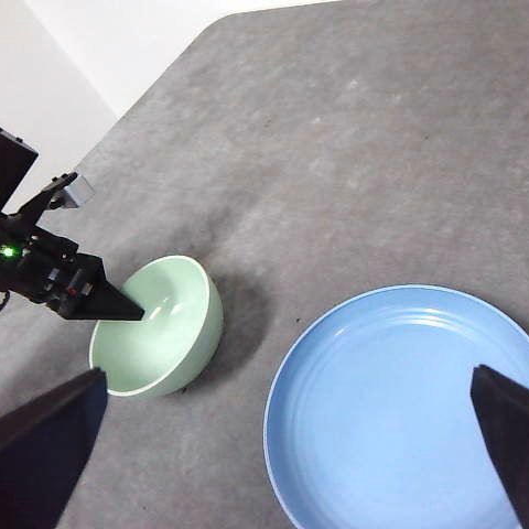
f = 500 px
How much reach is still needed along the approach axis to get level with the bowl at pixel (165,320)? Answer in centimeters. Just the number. 34.0
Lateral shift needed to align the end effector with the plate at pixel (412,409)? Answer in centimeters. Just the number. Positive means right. 8.7
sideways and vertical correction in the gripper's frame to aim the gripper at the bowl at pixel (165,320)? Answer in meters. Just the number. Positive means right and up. -0.123, -0.162
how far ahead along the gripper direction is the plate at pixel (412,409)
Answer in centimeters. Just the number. 18.7
